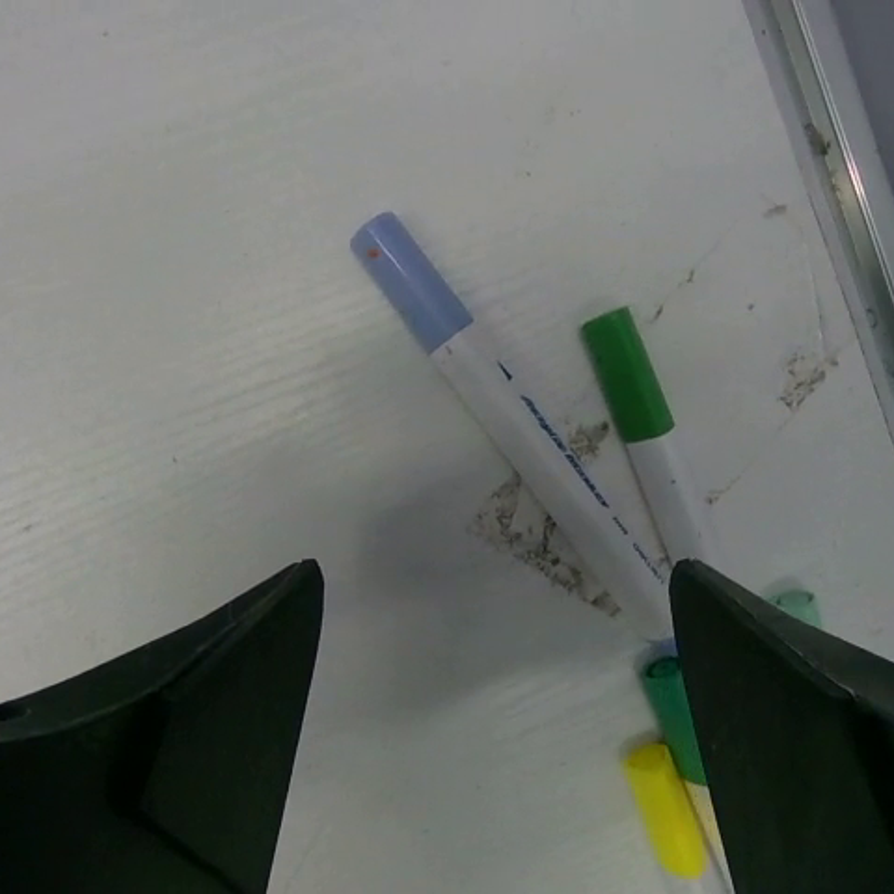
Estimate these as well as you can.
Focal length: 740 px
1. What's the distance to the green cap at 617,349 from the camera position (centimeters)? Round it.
Estimated at 16 cm.
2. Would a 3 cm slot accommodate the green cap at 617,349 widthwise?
Yes.
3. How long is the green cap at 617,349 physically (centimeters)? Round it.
I'd put the green cap at 617,349 at 3 cm.
